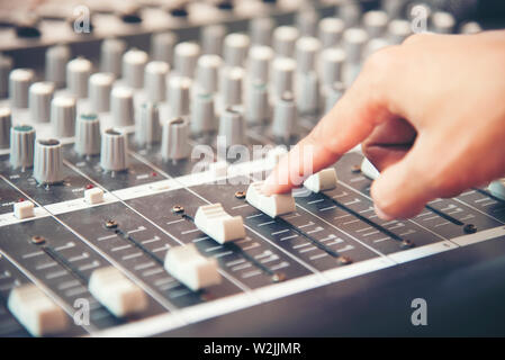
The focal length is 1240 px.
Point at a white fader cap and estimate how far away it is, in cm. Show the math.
Pixel: (191, 267)
Endpoints: (167, 254), (219, 281)
Span in pixels = √((219 − 167)² + (281 − 254)²) = 59 px
True span ≈ 1.8 cm
Distance from the camera = focal length × true span ÷ span in pixels = 1240 × 1.8 ÷ 59 = 37.8 cm
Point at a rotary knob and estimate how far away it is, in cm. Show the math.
Pixel: (285, 117)
Endpoints: (282, 140), (287, 92)
Span in pixels = √((287 − 282)² + (140 − 92)²) = 48 px
True span ≈ 2.0 cm
Distance from the camera = focal length × true span ÷ span in pixels = 1240 × 2.0 ÷ 48 = 51.7 cm
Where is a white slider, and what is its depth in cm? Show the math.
Pixel: (36, 311)
Endpoints: (10, 291), (62, 331)
Span in pixels = √((62 − 10)² + (331 − 291)²) = 66 px
True span ≈ 1.9 cm
Distance from the camera = focal length × true span ÷ span in pixels = 1240 × 1.9 ÷ 66 = 35.7 cm
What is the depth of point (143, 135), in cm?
49.9
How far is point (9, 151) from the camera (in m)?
0.479
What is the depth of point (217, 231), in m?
0.411
